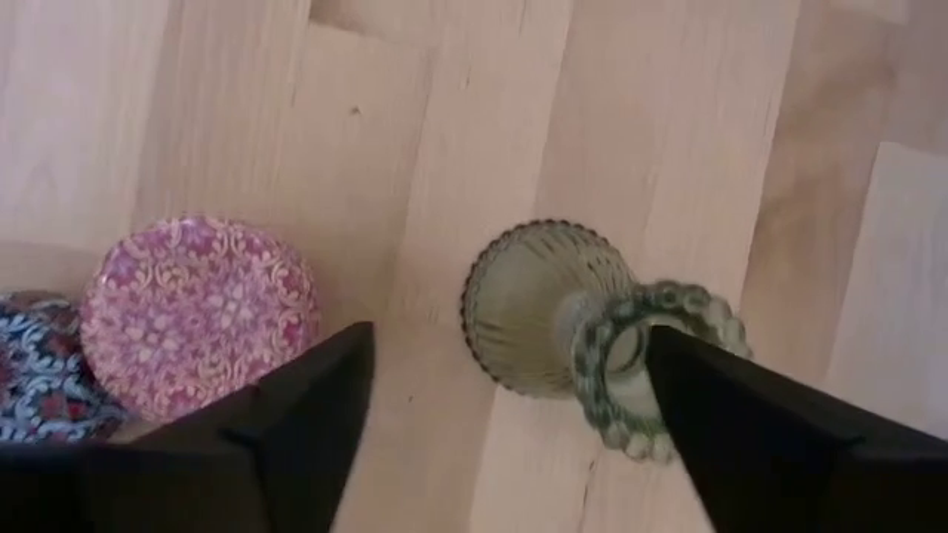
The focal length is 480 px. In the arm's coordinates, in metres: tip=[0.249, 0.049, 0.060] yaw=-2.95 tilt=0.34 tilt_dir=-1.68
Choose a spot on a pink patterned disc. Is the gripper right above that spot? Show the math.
Pink patterned disc: at (202, 310)
Going straight down, the gripper lands at: (481, 310)
Offset right in the picture ≈ -0.083 m
Offset up in the picture ≈ 0.005 m
Picture right, in the arm's axes = (cos(yaw), sin(yaw)) = (cos(-2.95), sin(-2.95)) = (-0.982, -0.190)
Picture up, in the arm's axes = (-sin(yaw), cos(yaw)) = (0.190, -0.982)
Move = offset right × picture right + offset up × picture up = -0.083 × (-0.982, -0.190) + 0.005 × (0.190, -0.982) = (0.082, 0.011) m
Goal = tip + move = (0.249, 0.049) + (0.082, 0.011) = (0.331, 0.060) m
Distance to move = √(0.082² + 0.011²) = 0.083 m
Lined up (within 0.02 m)? 0.083 ≥ 0.02, so no
